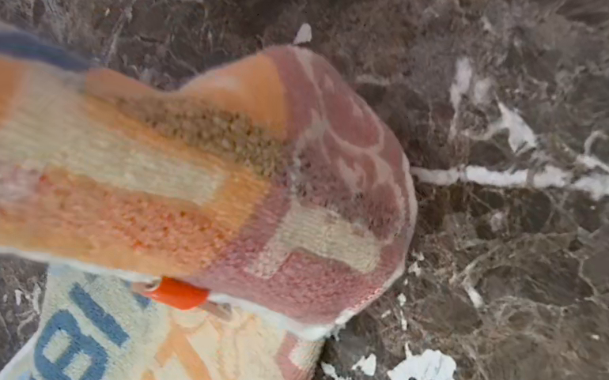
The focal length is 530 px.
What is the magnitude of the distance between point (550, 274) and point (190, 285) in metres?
0.109

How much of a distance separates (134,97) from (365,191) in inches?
2.53

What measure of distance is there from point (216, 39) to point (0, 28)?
177mm

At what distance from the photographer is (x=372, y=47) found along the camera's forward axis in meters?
0.229

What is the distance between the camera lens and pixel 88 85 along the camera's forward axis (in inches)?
4.94

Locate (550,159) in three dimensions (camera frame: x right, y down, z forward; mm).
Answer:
(82, -10, 168)

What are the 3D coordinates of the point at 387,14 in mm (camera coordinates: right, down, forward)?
(36, -64, 226)

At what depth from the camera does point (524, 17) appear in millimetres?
185

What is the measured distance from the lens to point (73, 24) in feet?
1.289

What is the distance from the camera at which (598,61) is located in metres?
0.164

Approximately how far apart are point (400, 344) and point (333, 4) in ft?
0.456

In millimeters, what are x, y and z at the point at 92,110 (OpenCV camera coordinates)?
(-39, -13, 123)

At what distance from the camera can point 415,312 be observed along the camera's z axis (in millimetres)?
193

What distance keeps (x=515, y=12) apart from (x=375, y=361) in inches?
5.15

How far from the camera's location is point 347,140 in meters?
0.161

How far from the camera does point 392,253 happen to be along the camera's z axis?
17.5 centimetres

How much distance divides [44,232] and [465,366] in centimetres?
12.7

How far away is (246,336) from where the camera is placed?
24.6cm
